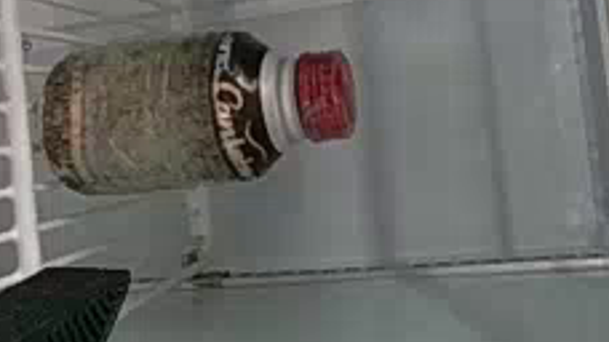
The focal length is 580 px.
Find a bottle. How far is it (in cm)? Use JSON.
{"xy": [172, 113], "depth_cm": 22.9}
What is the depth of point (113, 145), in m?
0.235
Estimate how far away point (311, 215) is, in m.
0.408
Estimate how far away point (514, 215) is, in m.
0.380
